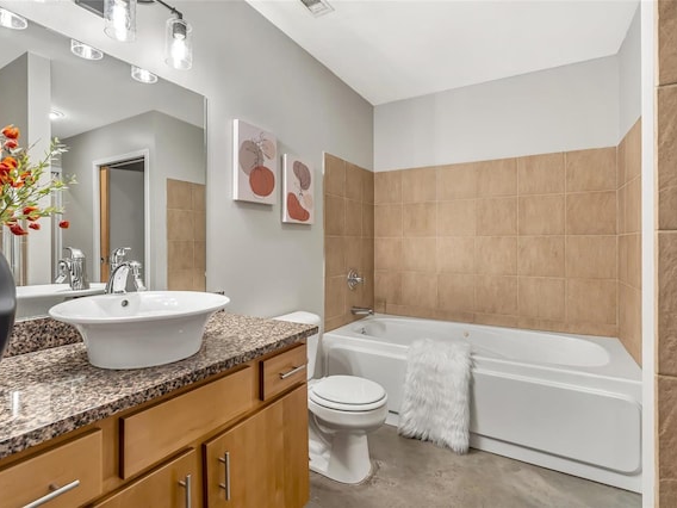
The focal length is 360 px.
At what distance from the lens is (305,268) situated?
2.52m

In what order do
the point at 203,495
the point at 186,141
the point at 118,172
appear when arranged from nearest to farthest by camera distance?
the point at 203,495 → the point at 118,172 → the point at 186,141

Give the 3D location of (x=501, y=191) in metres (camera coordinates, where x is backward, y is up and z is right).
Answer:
(-2.90, 0.50, 1.31)

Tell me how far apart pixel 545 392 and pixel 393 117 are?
2.54m

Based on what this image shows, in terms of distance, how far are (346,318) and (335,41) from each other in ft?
6.68

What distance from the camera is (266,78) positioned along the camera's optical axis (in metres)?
2.16

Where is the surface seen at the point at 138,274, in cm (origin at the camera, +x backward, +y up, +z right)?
(-148, -9, -82)

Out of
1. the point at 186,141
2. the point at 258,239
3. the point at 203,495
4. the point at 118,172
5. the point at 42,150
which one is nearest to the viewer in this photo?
the point at 203,495

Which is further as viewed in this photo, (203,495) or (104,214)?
(104,214)

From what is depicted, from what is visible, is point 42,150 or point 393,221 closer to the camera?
point 42,150

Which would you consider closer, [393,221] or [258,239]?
[258,239]

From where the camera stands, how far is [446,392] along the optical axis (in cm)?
213

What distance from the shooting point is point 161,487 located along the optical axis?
2.80ft

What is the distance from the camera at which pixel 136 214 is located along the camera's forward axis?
4.92 feet

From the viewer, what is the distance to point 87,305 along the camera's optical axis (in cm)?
115

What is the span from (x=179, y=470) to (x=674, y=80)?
4.27 feet

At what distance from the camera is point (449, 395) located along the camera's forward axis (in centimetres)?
211

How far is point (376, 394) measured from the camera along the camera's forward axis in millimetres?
1889

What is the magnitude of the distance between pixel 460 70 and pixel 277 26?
1419mm

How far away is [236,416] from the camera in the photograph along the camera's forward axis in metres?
1.07

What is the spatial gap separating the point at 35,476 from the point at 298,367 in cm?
80

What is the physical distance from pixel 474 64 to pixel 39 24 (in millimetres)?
2568

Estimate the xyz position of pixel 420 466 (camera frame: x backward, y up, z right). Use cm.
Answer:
(-196, -116, 44)
